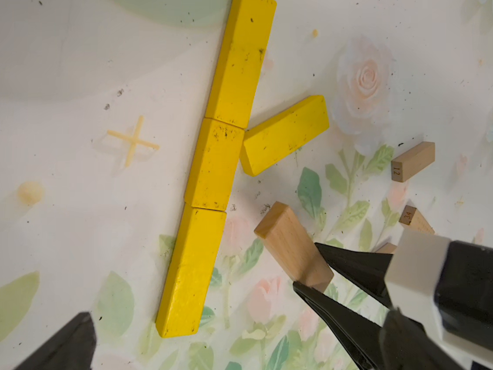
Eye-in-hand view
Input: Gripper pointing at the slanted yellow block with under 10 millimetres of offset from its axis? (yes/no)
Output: No
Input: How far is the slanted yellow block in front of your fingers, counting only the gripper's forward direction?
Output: 161 millimetres
